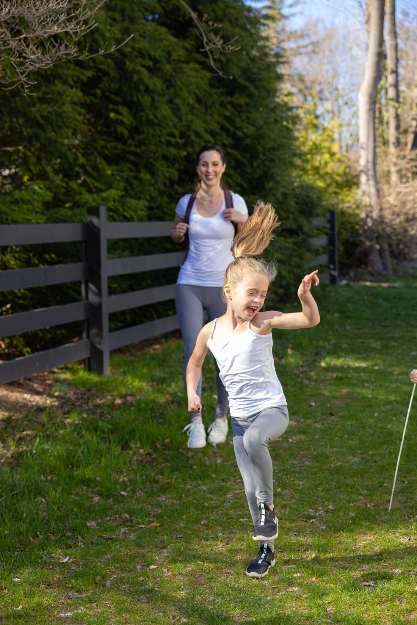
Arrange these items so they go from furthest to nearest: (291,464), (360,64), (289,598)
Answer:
(360,64) > (291,464) > (289,598)

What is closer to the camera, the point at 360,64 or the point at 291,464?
the point at 291,464

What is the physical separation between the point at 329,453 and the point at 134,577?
2.12m

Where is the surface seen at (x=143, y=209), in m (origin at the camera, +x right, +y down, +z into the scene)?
(-0.91, -1.45, 8.55)

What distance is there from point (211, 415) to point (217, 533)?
6.55 feet

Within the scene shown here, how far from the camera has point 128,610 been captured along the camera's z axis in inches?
111

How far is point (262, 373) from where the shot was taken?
304 centimetres

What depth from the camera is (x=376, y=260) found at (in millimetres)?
15883

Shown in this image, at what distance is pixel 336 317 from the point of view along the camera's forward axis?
10.5 meters

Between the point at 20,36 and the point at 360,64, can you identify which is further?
the point at 360,64

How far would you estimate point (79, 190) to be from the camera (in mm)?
7789

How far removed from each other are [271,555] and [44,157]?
599 centimetres

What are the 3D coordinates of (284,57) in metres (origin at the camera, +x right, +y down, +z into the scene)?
(1.42, -4.76, 11.40)

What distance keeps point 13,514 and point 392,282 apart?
12416mm

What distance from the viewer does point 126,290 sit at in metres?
8.79

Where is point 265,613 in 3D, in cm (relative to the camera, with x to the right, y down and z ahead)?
(26, 135, 274)

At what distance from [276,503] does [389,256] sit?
45.3 feet

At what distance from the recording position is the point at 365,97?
15750 mm

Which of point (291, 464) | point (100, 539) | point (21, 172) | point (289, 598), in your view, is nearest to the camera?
point (289, 598)

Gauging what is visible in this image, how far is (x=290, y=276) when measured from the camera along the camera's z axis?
432 inches

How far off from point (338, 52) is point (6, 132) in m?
24.7

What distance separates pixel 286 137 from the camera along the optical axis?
35.6 feet

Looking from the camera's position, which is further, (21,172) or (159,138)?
(159,138)
